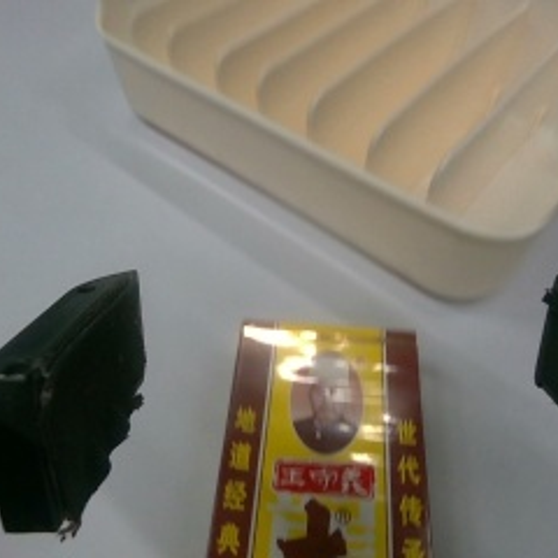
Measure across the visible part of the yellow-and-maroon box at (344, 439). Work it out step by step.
Real size ~ 5.7 cm
Edges: (226, 439), (421, 439)
Size in pixels = 421 - 226 = 195 px
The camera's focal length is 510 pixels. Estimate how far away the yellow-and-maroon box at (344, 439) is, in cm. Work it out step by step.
Depth = focal length * real size / size in pixels = 510 * 5.7 / 195 = 14.9 cm
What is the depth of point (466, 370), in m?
0.19
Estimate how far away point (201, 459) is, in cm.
16.8
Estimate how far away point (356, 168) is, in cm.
17.7
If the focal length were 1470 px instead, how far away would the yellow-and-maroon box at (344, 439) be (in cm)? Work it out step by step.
Depth = focal length * real size / size in pixels = 1470 * 5.7 / 195 = 43.0 cm
